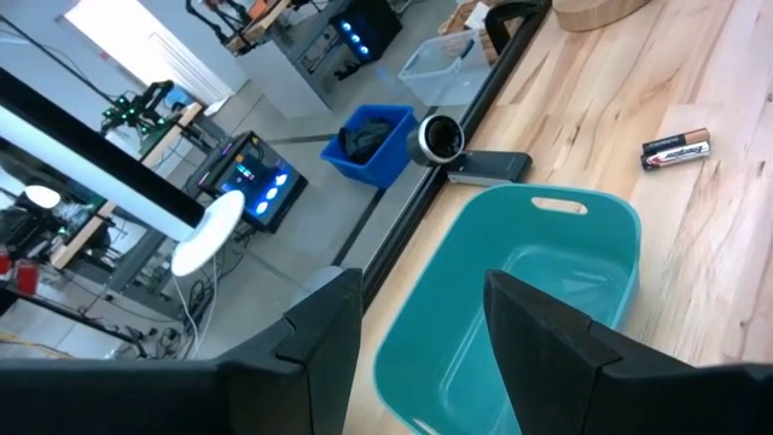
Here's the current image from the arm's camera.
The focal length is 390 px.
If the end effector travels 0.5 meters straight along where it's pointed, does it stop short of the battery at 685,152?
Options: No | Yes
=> No
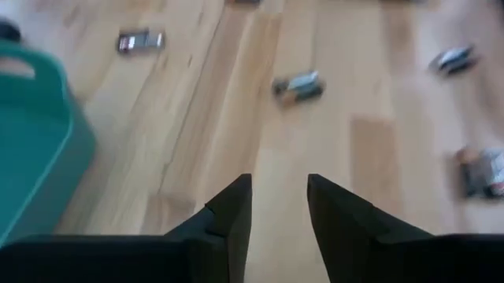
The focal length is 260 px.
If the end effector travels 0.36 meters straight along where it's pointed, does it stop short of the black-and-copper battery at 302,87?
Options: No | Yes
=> No
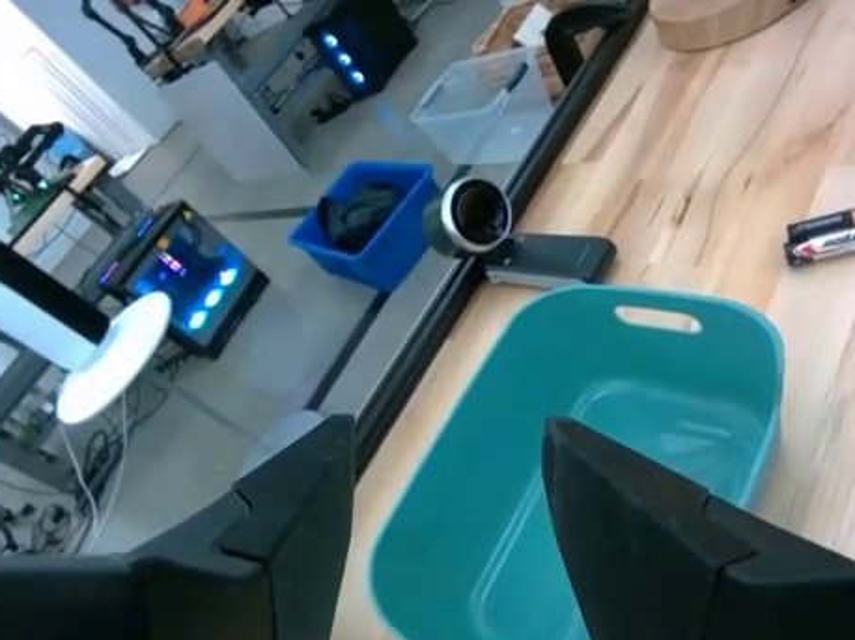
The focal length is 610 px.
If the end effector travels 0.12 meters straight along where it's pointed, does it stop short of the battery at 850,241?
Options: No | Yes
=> Yes
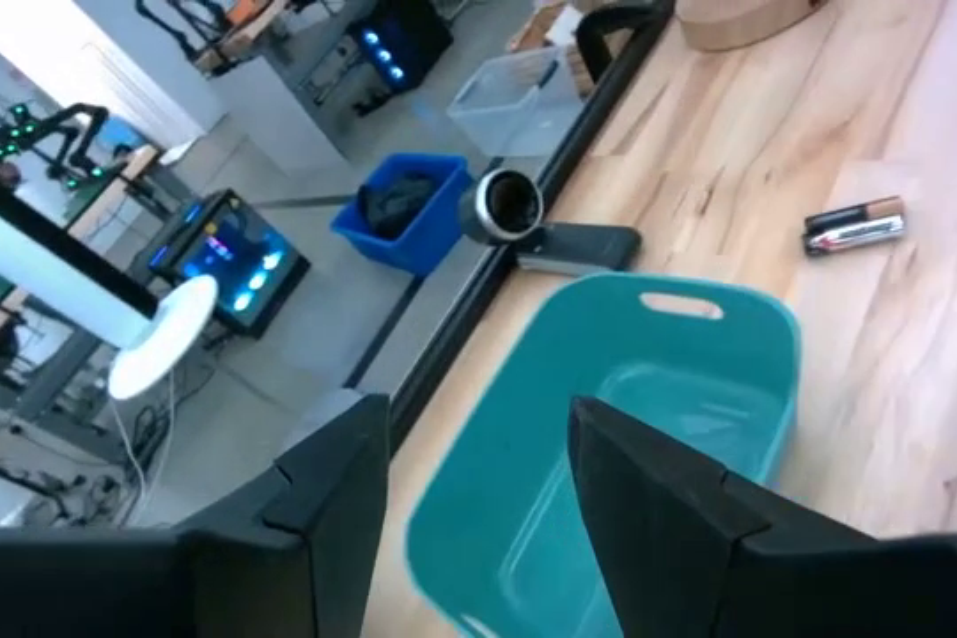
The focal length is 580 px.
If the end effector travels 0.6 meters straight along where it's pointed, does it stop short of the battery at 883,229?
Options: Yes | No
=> No
